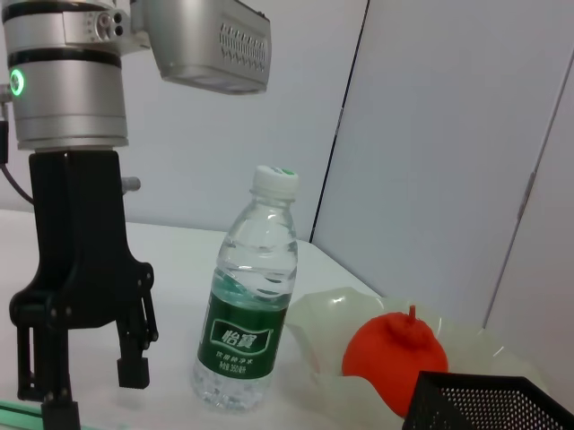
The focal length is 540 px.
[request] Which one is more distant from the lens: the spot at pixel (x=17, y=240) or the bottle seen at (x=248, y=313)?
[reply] The spot at pixel (x=17, y=240), it's more distant.
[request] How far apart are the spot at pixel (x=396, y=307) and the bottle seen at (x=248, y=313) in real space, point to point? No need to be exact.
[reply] Approximately 22 cm.
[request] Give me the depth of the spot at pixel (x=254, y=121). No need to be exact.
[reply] 83 cm from the camera.
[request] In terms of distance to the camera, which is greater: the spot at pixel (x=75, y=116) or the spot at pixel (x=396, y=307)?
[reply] The spot at pixel (x=396, y=307) is further away.
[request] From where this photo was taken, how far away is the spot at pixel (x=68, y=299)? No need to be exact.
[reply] The depth is 27 cm.
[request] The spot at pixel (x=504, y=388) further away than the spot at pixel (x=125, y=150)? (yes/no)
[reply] No.
